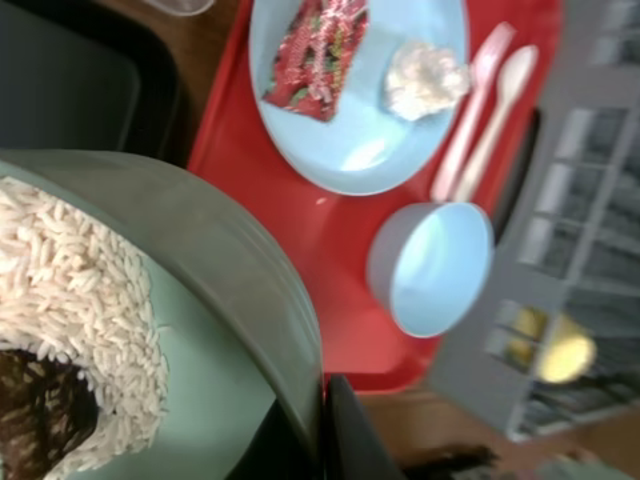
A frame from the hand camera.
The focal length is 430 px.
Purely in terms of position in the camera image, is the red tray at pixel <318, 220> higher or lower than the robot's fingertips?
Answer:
higher
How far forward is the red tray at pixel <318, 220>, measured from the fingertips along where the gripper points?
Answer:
0.228 metres
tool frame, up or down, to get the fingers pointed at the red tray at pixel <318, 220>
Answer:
down
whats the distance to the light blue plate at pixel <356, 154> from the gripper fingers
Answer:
0.248 metres
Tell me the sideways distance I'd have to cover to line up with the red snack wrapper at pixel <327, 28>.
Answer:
right 0.004 metres
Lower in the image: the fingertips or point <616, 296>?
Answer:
the fingertips
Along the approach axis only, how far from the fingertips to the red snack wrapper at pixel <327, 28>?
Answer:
0.228 metres
